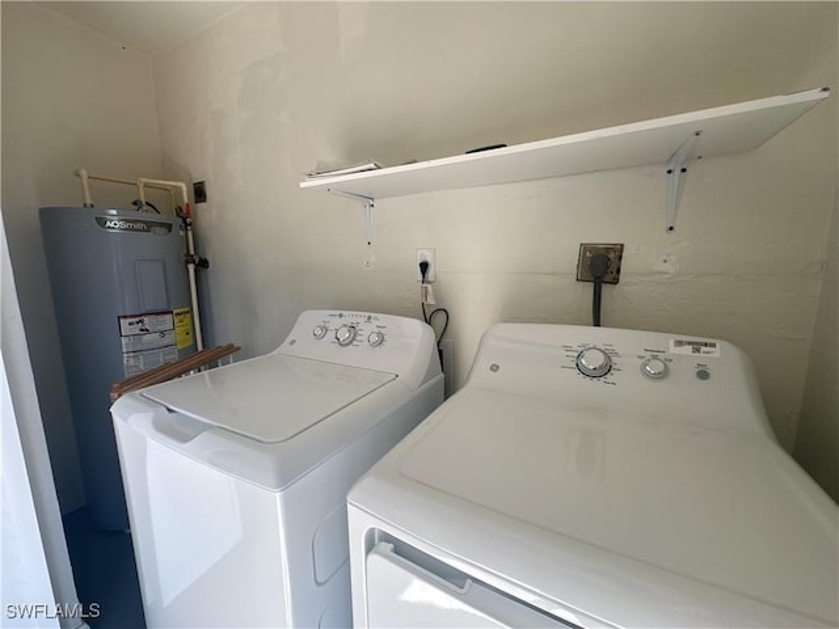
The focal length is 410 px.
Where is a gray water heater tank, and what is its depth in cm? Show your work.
Pixel: (114, 323)
Edges: (104, 527), (119, 210)
Span in pixels = √((119 − 104)² + (527 − 210)²) = 317 px
True span ≈ 124.7 cm
Depth = focal length × true span / span in pixels = 410 × 124.7 / 317 = 161.3 cm
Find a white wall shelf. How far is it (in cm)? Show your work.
Pixel: (591, 151)
Edges: (300, 186), (827, 96)
Span in pixels = √((827 − 300)² + (186 − 96)²) = 535 px
True span ≈ 127.6 cm
Depth = focal length × true span / span in pixels = 410 × 127.6 / 535 = 97.8 cm
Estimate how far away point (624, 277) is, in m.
1.150
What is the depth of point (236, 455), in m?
0.788
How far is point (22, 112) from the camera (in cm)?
163.0
